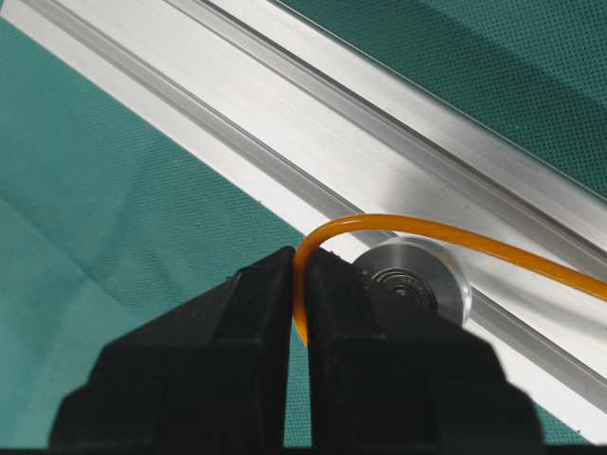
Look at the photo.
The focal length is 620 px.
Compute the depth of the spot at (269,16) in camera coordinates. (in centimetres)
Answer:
The spot at (269,16) sits about 21.5 centimetres away.
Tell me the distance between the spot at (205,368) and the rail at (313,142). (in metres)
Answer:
About 0.144 metres.
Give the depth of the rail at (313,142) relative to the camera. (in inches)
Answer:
That's 8.3 inches.
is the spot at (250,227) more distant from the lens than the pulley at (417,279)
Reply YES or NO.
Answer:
YES.
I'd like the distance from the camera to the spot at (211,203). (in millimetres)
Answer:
About 265 millimetres from the camera.
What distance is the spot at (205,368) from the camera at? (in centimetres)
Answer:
The camera is 7.8 centimetres from the spot at (205,368).
